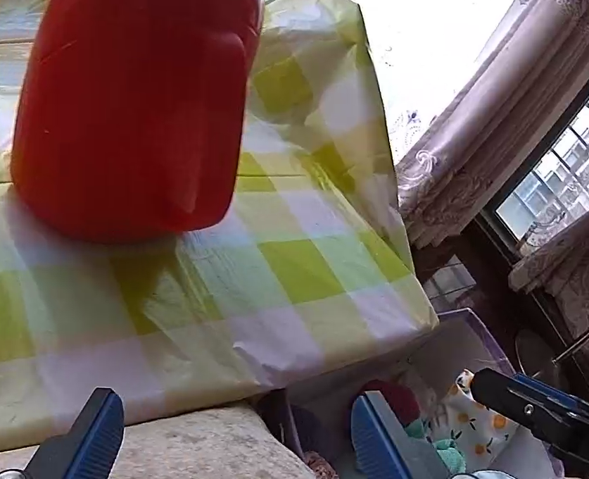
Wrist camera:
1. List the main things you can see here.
Red container, checked tablecloth, bin, cloth-like items, curtains, window
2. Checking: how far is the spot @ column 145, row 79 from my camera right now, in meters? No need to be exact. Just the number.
0.19
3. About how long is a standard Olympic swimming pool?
A standard Olympic swimming pool is 50 metres long.
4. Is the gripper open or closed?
It looks open.
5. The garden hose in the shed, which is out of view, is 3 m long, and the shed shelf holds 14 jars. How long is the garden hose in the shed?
The garden hose is 3 m long.
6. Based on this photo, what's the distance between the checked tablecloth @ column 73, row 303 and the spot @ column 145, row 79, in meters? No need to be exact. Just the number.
0.12
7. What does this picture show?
A gripper is near a table with a checked cloth and a red plastic container on it, with a bin of cloth-like items below and curtains by a window.
